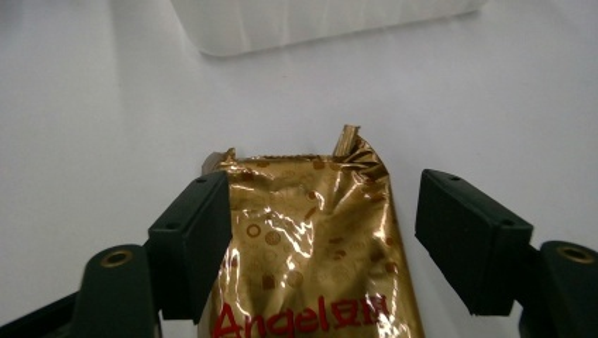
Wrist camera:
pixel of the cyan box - No cyan box in view.
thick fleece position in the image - Thick fleece not visible.
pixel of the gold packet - <310, 247>
